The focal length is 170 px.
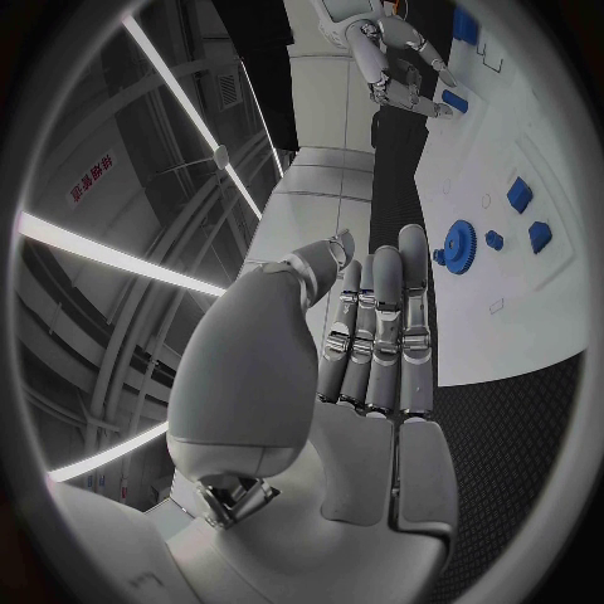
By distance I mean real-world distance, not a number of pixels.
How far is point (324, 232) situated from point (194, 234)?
1.854 meters

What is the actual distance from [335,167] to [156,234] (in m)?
2.571

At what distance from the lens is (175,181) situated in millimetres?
1910

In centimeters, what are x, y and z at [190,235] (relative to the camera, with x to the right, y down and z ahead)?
(-154.7, -72.1, 193.1)

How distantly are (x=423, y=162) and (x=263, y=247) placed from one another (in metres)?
1.471

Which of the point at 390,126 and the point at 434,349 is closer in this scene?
the point at 434,349

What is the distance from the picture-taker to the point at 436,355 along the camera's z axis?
228mm

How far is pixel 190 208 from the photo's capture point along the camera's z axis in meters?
1.856

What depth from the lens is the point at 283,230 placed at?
164.6cm

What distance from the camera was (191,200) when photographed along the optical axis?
1.870 m

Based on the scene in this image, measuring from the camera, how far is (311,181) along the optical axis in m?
1.899

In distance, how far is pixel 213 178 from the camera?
6.769 ft

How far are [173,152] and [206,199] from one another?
840mm

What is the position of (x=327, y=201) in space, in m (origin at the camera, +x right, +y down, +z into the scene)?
(0.239, -0.868, 1.711)

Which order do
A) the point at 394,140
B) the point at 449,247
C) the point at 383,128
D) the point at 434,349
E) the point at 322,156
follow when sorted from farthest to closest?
the point at 322,156, the point at 383,128, the point at 394,140, the point at 434,349, the point at 449,247

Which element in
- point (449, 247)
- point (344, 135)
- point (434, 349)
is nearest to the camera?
point (449, 247)

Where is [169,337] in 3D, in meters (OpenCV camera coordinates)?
(-1.936, 0.399, 1.955)

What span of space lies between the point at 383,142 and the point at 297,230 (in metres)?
1.072

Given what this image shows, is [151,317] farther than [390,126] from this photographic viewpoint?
Yes

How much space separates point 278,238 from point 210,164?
177.2 centimetres

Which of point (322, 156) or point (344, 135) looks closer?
point (344, 135)

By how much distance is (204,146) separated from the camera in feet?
6.510

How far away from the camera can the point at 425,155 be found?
263 mm
